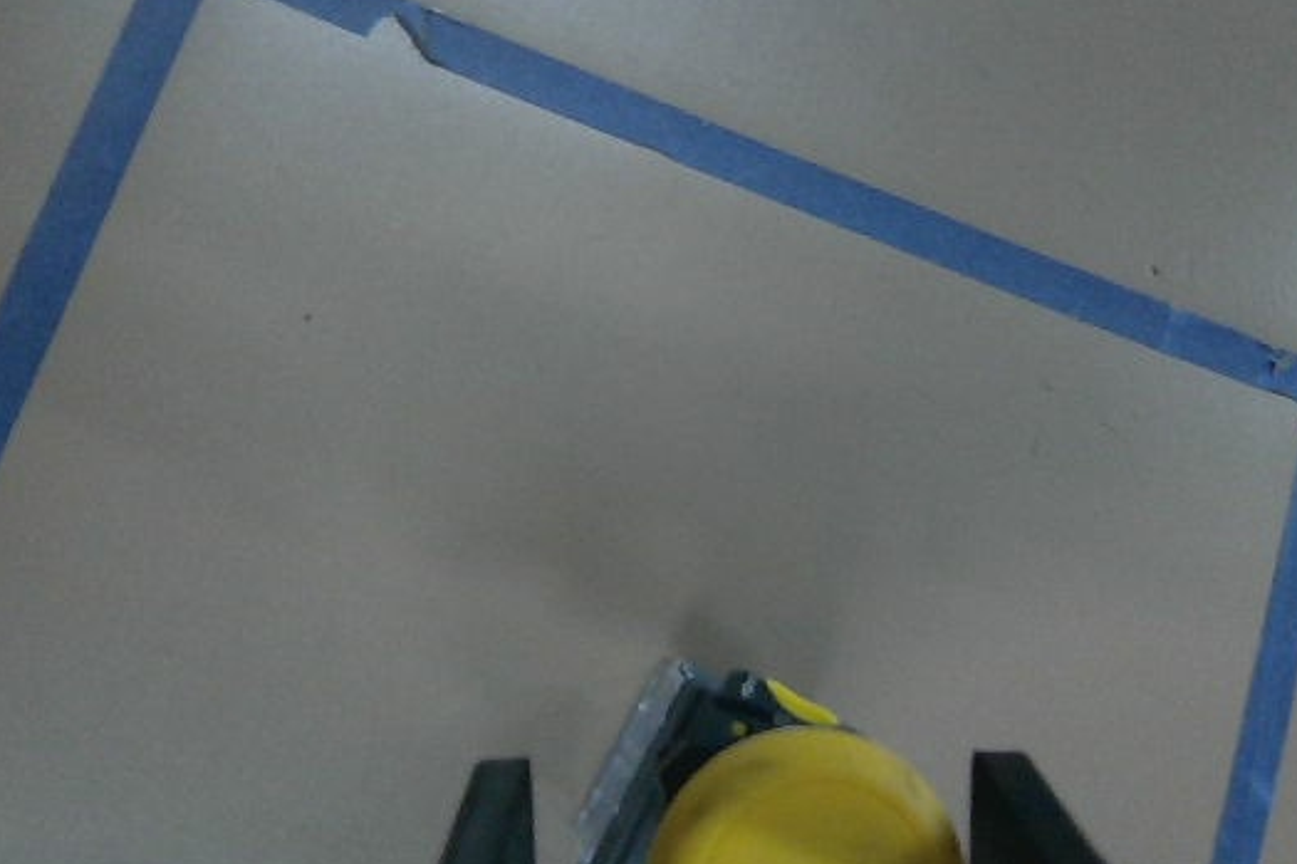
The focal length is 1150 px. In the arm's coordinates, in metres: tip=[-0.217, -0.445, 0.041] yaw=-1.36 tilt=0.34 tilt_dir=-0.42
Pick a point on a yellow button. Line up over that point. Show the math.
Yellow button: at (803, 862)
Spot straight below the gripper: (749, 821)
Offset right in the picture ≈ 0.001 m
Offset up in the picture ≈ -0.001 m
Picture right, in the arm's axes = (cos(yaw), sin(yaw)) = (cos(-1.36), sin(-1.36)) = (0.209, -0.978)
Picture up, in the arm's axes = (-sin(yaw), cos(yaw)) = (0.978, 0.209)
Move = offset right × picture right + offset up × picture up = 0.001 × (0.209, -0.978) + (-0.001) × (0.978, 0.209) = (-0.001, -0.001) m
Target = tip + move = (-0.217, -0.445) + (-0.001, -0.001) = (-0.218, -0.446) m
Distance to move = √((-0.001)² + (-0.001)²) = 0.001 m
Lined up already (within 0.02 m)? 0.001 < 0.02, so yes
